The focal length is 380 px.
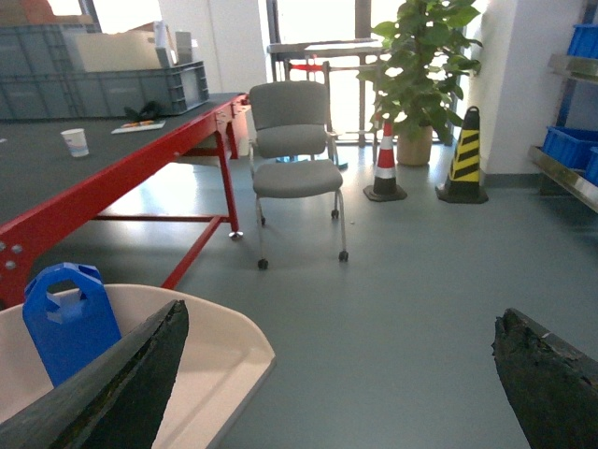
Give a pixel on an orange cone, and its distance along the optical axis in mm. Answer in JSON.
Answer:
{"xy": [386, 164], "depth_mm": 2724}

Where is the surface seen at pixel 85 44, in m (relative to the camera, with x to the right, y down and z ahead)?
(-1.110, -0.950, 1.876)

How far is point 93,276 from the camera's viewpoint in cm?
25.1

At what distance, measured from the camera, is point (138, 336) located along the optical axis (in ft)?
0.272

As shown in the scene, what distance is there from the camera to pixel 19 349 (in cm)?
26.4

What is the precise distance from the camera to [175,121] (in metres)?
1.777

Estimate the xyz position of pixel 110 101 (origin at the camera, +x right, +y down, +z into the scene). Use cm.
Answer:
(-101.5, -68.3, 193.9)

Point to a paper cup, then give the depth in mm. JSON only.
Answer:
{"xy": [76, 142], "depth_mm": 1337}

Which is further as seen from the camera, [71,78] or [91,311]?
[71,78]

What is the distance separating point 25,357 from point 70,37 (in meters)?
2.215

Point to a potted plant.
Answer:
(420,65)

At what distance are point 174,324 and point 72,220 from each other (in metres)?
1.131

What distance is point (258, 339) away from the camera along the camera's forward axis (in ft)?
0.909

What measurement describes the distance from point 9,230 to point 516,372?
106.1 centimetres

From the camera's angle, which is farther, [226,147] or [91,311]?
[226,147]

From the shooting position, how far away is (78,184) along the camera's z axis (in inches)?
42.36

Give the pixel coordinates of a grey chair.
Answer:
(293, 151)

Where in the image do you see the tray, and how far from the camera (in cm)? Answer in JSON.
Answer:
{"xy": [225, 355], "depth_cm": 27.5}

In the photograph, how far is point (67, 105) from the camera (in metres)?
2.010

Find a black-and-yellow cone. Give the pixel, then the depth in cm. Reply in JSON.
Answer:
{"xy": [466, 160], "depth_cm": 264.9}

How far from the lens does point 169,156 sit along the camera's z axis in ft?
5.055

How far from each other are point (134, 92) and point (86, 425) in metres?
2.143

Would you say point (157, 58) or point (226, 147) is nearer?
point (157, 58)
